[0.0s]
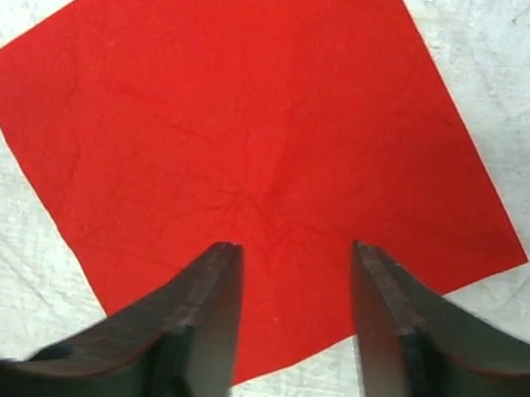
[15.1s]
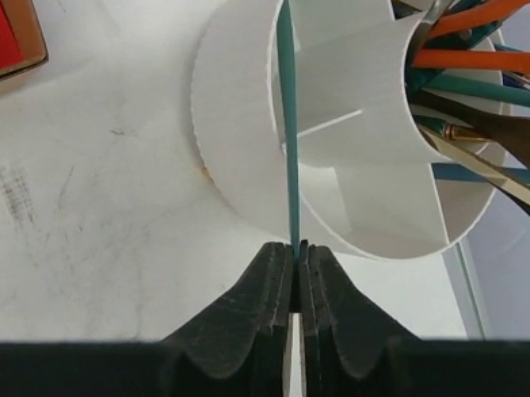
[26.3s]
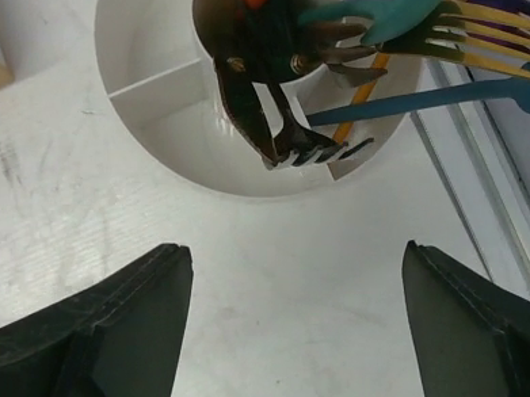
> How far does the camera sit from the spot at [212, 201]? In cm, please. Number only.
32.3
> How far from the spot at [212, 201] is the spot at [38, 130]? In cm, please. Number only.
10.9
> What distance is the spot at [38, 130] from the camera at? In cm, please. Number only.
31.8
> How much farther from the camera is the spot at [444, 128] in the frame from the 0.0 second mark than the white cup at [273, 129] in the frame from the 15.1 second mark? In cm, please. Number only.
3.6
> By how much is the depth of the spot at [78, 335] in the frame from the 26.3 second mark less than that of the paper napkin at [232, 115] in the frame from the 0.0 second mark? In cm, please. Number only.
16.7
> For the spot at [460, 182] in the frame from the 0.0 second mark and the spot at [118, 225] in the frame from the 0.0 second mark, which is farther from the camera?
spot at [118, 225] in the frame from the 0.0 second mark
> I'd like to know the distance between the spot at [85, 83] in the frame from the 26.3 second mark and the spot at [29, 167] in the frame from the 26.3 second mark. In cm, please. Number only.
5.9
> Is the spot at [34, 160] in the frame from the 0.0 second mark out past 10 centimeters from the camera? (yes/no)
Yes
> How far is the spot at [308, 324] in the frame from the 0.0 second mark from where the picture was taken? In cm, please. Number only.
26.0
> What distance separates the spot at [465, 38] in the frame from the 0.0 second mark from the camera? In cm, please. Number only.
22.2
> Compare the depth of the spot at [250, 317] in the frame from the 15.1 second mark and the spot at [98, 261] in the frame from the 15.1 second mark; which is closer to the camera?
spot at [250, 317] in the frame from the 15.1 second mark
